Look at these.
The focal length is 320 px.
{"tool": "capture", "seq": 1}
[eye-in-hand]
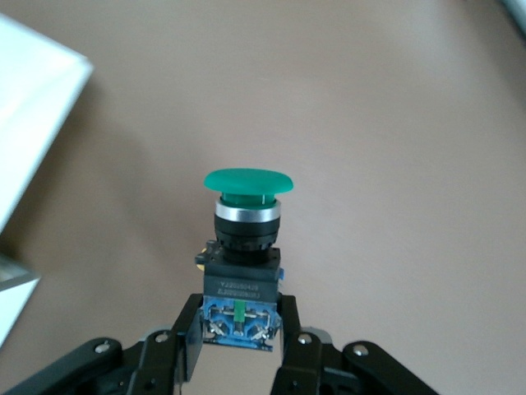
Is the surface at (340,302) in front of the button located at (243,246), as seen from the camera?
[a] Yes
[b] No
b
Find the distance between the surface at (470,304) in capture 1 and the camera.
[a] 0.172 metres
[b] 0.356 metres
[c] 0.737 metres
b
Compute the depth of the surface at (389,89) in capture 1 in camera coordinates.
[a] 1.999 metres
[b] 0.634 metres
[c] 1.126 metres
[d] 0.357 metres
d
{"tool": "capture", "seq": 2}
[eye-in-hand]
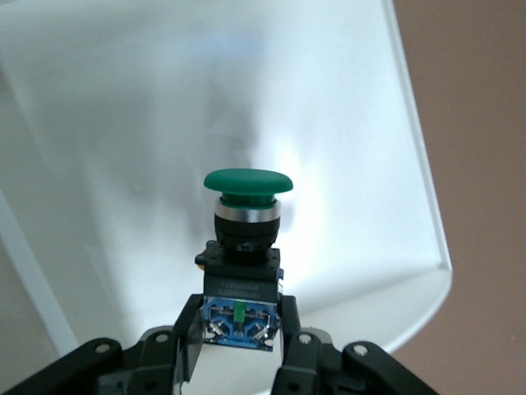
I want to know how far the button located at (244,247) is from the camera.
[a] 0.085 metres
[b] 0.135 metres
b
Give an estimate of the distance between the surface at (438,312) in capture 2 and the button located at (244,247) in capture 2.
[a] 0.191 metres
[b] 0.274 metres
b
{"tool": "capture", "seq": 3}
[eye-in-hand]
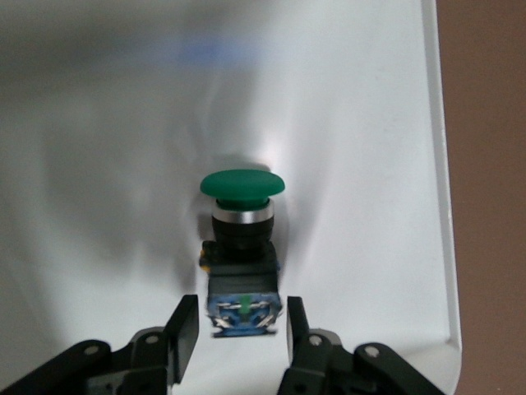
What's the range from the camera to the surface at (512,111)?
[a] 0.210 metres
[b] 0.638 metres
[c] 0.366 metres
a
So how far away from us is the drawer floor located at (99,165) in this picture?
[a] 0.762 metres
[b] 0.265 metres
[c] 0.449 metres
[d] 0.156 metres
d
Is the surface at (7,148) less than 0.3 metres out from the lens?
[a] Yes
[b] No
a
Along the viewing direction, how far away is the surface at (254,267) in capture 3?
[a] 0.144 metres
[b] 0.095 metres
a
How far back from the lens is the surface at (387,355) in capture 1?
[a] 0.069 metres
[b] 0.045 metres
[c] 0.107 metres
c
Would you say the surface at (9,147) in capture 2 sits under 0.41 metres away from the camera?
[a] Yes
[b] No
a
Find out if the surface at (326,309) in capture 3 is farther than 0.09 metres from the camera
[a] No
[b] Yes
b
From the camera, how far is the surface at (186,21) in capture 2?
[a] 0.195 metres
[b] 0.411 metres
a
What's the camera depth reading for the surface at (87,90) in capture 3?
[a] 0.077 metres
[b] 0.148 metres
b
